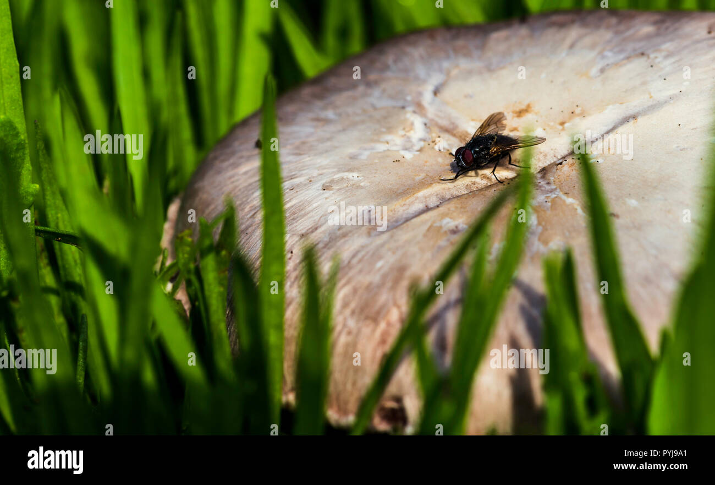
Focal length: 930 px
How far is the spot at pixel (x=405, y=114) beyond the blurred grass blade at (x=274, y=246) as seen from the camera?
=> 2.2 centimetres
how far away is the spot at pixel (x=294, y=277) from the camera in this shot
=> 7.0 centimetres
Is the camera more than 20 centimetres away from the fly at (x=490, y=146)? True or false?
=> false
